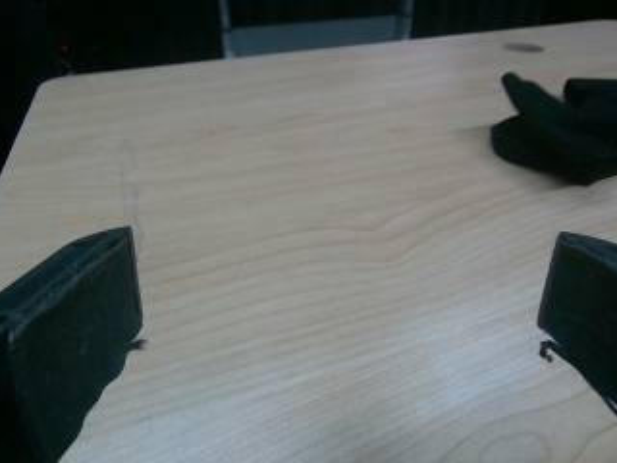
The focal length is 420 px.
Estimate the distance from the camera to point (509, 336). Answer in a sentence. -> It's about 166 mm away.
What is the distance between the camera and point (31, 157)? Answer in a sentence. -> The camera is 290 mm from point (31, 157).
When you look at this picture and think about how far things are from the camera, which would you say is nearer, point (540, 101) or point (606, 303)? Tell me briefly. -> Point (606, 303), it seems.
Estimate how far from the lens point (213, 303) is. Tell me briefly. -> Maybe 180 mm.
